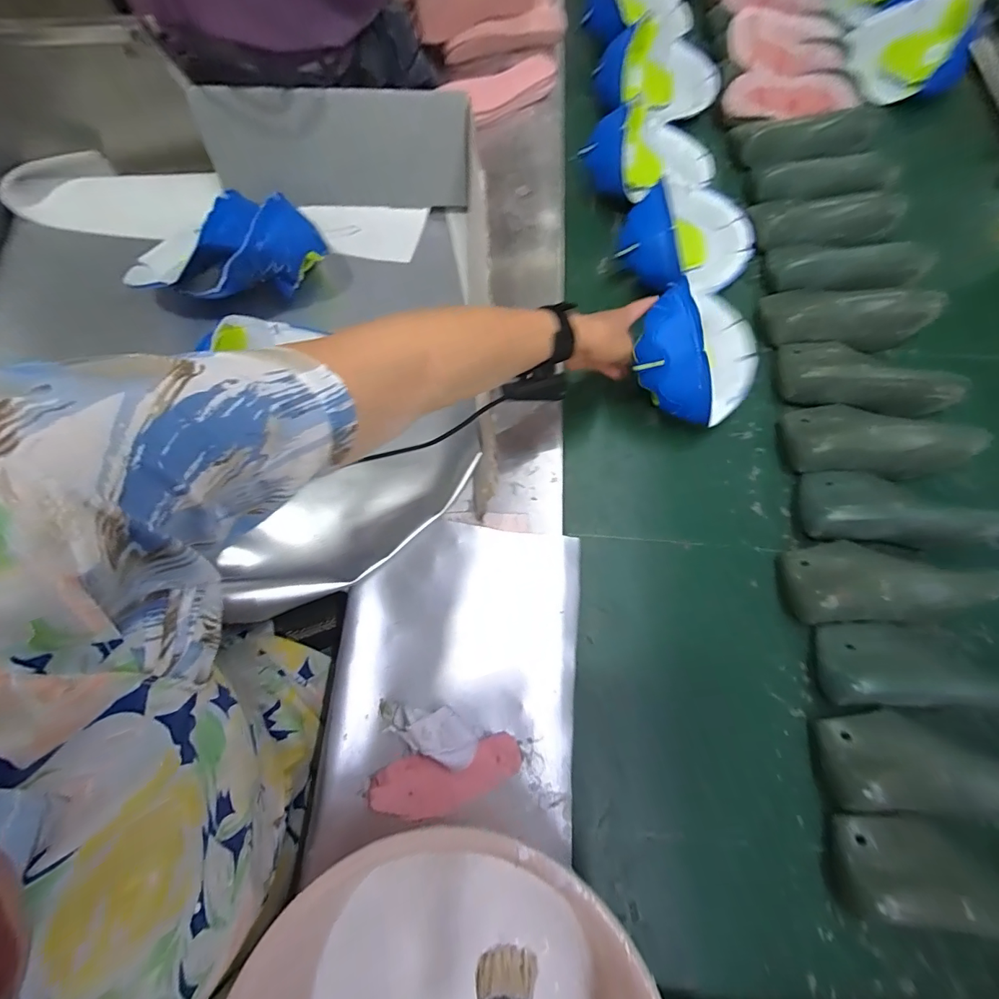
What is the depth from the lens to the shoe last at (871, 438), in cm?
56.6
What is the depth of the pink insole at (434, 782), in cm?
44.6
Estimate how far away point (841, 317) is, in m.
0.592
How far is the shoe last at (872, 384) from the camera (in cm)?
59.8
